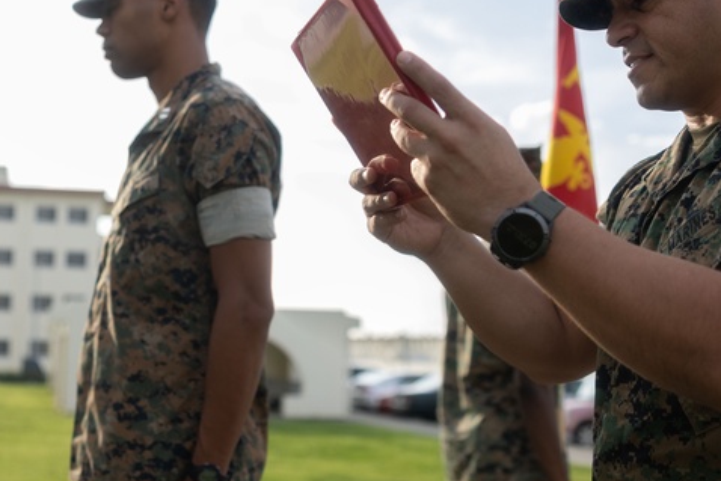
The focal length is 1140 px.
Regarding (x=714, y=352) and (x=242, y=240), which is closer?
(x=714, y=352)

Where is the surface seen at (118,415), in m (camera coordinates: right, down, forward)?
(-0.61, 0.44, 2.83)

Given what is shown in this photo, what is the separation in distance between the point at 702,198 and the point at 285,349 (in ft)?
93.6

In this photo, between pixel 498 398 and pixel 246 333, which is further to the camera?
pixel 498 398

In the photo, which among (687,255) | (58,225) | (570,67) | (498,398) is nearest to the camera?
(687,255)

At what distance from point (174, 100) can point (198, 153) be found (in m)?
0.30

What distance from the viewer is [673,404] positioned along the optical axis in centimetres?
174

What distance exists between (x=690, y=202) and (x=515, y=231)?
0.43 meters

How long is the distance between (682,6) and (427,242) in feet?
1.85

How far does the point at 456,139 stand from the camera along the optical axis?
159 centimetres

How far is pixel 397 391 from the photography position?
36.7m

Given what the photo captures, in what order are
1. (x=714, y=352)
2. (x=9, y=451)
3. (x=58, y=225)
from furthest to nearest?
1. (x=58, y=225)
2. (x=9, y=451)
3. (x=714, y=352)

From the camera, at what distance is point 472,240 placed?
82.3 inches

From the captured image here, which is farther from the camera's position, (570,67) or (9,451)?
(9,451)

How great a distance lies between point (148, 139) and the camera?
3113 mm

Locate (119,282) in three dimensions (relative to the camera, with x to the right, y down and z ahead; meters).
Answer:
(-0.62, 0.11, 2.93)

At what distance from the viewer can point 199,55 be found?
3261mm

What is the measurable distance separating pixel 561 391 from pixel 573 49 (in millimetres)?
2160

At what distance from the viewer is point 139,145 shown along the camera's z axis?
315cm

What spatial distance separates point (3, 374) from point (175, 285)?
2369 inches

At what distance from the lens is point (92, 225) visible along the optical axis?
71.5 metres

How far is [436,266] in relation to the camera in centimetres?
205

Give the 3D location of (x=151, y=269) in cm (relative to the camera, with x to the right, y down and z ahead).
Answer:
(-54, 7, 290)
